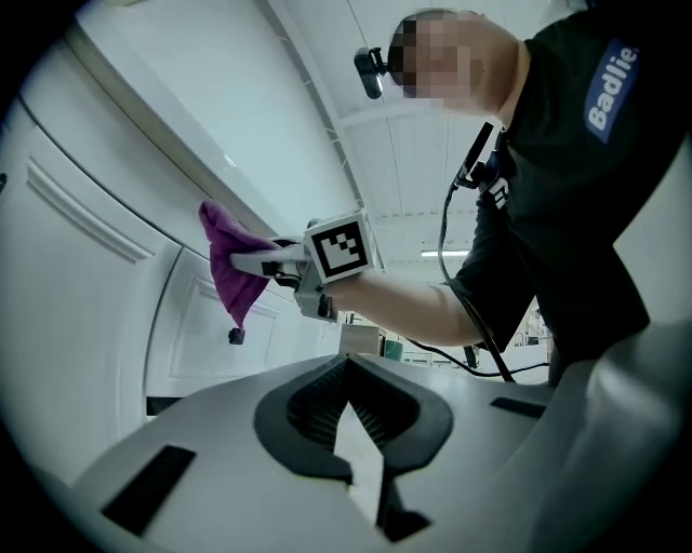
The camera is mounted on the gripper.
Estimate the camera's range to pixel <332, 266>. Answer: 7.0 in
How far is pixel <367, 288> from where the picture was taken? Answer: 8.3 in
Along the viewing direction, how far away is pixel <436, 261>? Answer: 169.7 in
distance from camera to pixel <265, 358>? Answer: 13.1 in
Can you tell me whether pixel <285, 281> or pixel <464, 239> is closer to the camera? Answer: pixel <285, 281>
